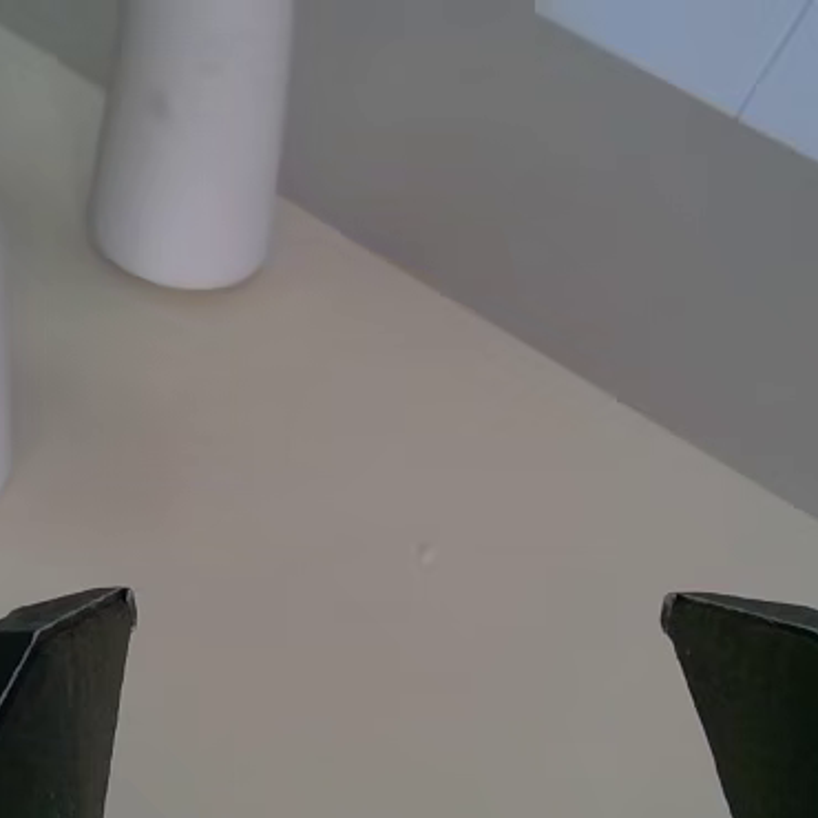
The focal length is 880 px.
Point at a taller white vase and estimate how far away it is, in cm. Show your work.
Pixel: (191, 155)
Edge pixels: (102, 127), (282, 151)
Apparent size = sqrt((282 - 102)**2 + (151 - 127)**2) = 182 px
True size ~ 7.3 cm
Distance = focal length * true size / apparent size = 880 * 7.3 / 182 = 35.3 cm
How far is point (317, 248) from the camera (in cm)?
45.5
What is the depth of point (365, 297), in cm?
44.2
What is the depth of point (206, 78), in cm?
31.6
